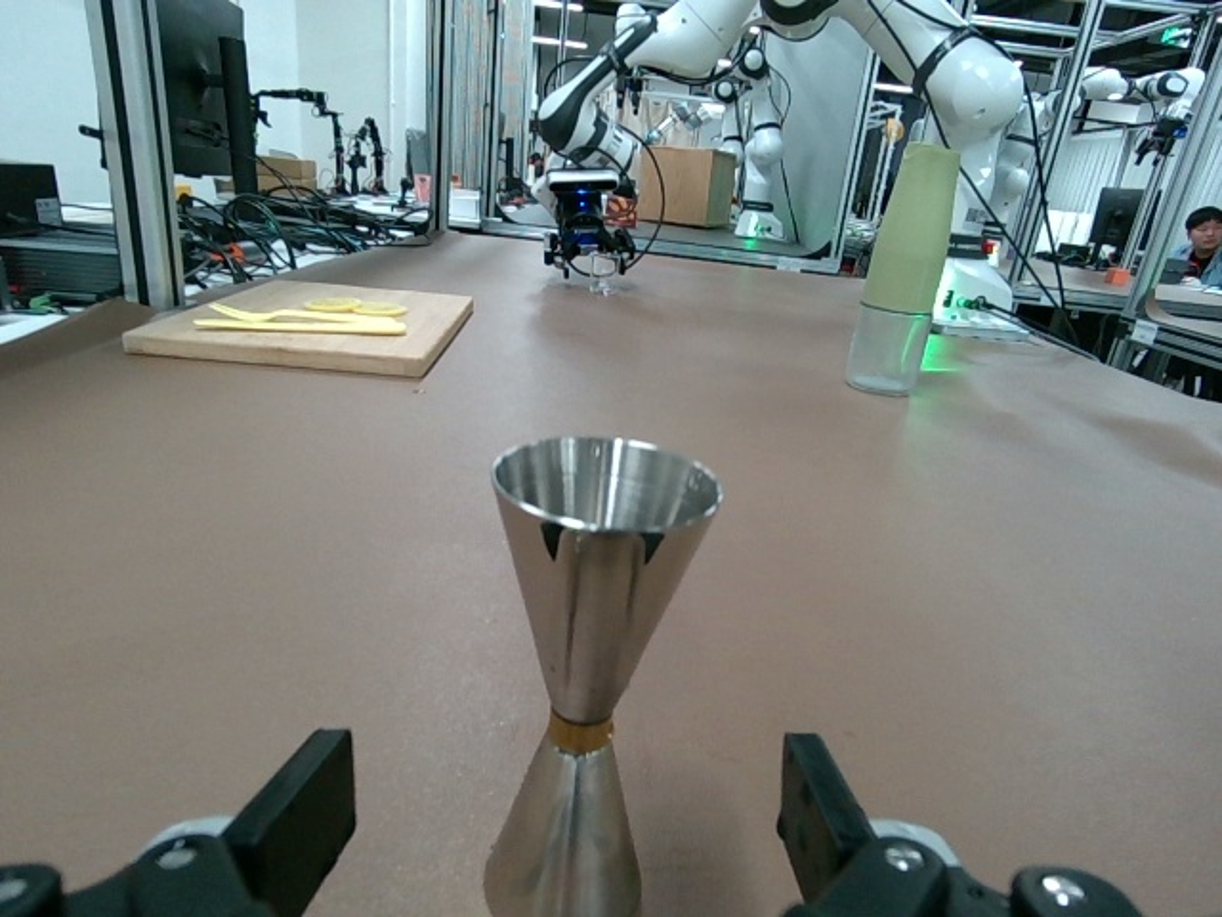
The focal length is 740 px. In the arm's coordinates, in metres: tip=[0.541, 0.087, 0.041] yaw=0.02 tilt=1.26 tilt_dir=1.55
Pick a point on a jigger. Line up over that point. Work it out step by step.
Jigger: pixel (587, 671)
Spot straight below the gripper: (571, 746)
Error right in the picture ≈ 0.002 m
Error up in the picture ≈ -0.003 m
Picture right, in the arm's axes = (cos(yaw), sin(yaw)) = (cos(0.02), sin(0.02)) = (1.000, 0.020)
Picture up, in the arm's axes = (-sin(yaw), cos(yaw)) = (-0.020, 1.000)
Move = error right * picture right + error up * picture up = 0.002 * (1.000, 0.020) + (-0.003) * (-0.020, 1.000) = (0.002, -0.003) m
New position = tip + move = (0.541, 0.087) + (0.002, -0.003) = (0.543, 0.084) m
Length of the move = sqrt(0.002^2 + (-0.003)^2) = 0.004 m
Lined up before moving (within 0.02 m)? 0.004 < 0.02, so yes
